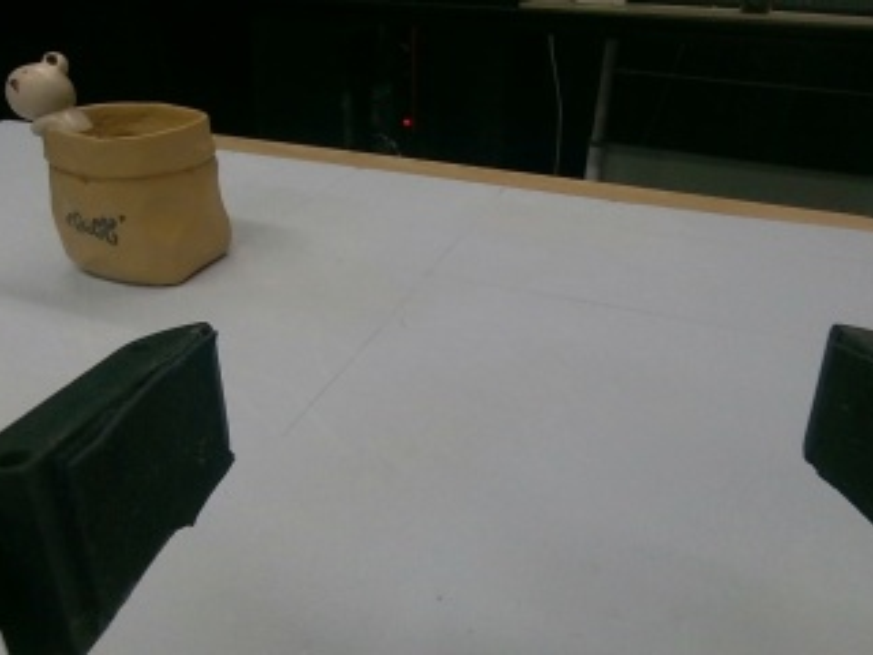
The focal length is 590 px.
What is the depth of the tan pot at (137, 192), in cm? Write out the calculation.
Actual size ≈ 7.9 cm
Opposite edges: (54, 209), (218, 179)
Apparent size = sqrt((218 - 54)^2 + (209 - 179)^2) = 167 px
Depth = focal length * actual size / apparent size = 590 * 7.9 / 167 = 27.9 cm
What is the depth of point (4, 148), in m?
0.496
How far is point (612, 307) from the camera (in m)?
0.290
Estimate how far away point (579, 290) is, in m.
0.304
